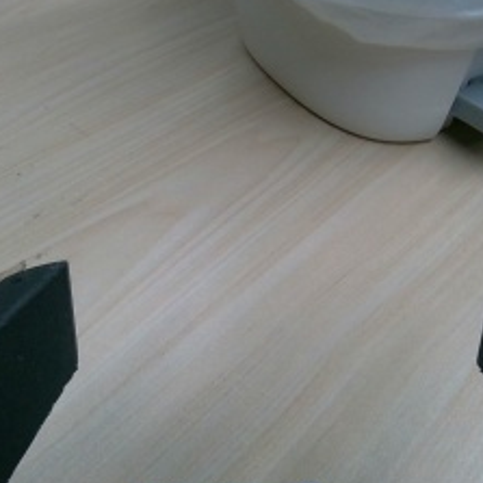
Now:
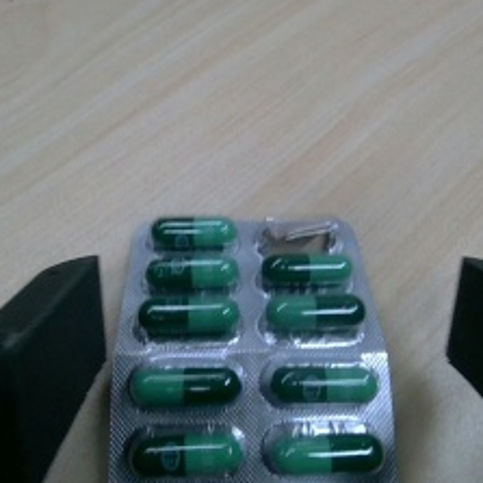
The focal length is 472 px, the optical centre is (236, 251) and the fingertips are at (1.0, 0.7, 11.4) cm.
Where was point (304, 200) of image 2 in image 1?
[284, 461]
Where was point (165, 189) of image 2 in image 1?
[163, 453]
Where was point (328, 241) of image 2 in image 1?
out of view
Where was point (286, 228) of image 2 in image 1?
out of view
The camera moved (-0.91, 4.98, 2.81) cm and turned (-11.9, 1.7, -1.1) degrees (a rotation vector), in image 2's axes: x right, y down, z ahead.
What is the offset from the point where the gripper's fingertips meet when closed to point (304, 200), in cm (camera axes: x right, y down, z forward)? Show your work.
In image 1: (284, 461)
Lens distortion: small
Corrected for the turn = (284, 461) rotated by (11.9, -1.7, 1.1) degrees = (264, 352)
Parallax in y = 352 − 200 = 152 px
Pixels from centre = 352 − 251 = 101 px
Depth = (focal length × move down − pixels from centre × move ahead) / parallax = (472 × 4.98 − 101 × 2.81) / 152 = (2350.56 − 283.81) / 152 = 2066.75 / 152 = 13.6 cm
Right of the camera = (x − centre x) × depth / focal length = (304 − 236) × 13.6 / 472 = 2.0 cm
Down from the camera = (y − centre y) × depth / focal length = (200 − 251) × 13.6 / 472 = -1.5 cm
Offset = (right, down, depth) − fingertips = (2.0, -1.5, 13.6) − (1.0, 0.7, 11.4) = (1.0, -2.2, 2.2) cm
If I closed now, would that point be between the fingertips? no
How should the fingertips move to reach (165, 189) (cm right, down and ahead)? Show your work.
In image 1: (163, 453)
Lens distortion: small
Corrected for the turn = (163, 453) rotated by (11.9, -1.7, 1.1) degrees = (151, 344)
Parallax in y = 344 − 189 = 155 px
Pixels from centre = 344 − 251 = 93 px
Depth = (focal length × move down − pixels from centre × move ahead) / parallax = (472 × 4.98 − 93 × 2.81) / 155 = (2350.56 − 261.33) / 155 = 2089.23 / 155 = 13.5 cm
Right of the camera = (x − centre x) × depth / focal length = (165 − 236) × 13.5 / 472 = -2.0 cm
Down from the camera = (y − centre y) × depth / focal length = (189 − 251) × 13.5 / 472 = -1.8 cm
Offset = (right, down, depth) − fingertips = (-2.0, -1.8, 13.5) − (1.0, 0.7, 11.4) = (-3.0, -2.5, 2.1) cm
If I closed now, would that point be between the fingertips? no
